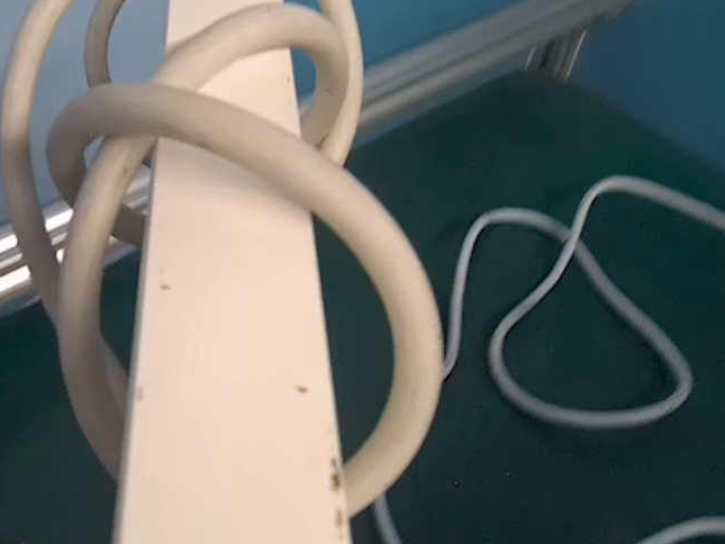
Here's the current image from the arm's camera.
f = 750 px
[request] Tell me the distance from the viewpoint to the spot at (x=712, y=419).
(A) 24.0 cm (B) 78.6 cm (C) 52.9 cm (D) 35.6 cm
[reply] C
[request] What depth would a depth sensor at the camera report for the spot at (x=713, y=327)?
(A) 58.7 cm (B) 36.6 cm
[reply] A
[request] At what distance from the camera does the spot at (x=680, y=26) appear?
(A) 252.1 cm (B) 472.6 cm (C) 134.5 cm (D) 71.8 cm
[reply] D
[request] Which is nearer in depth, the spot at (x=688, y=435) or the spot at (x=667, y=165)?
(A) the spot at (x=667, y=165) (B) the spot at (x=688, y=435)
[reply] B
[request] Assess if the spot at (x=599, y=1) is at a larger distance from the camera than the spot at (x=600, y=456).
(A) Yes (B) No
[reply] A
